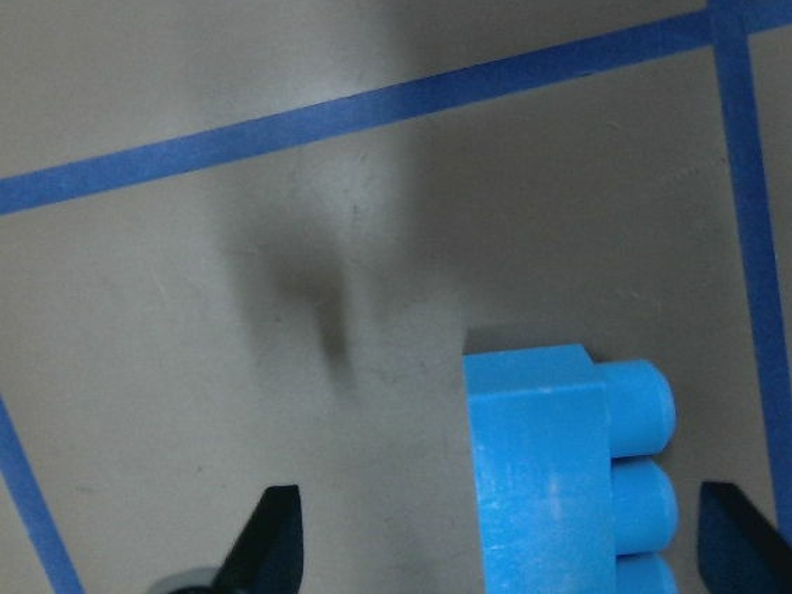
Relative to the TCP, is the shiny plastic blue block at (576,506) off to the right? Yes
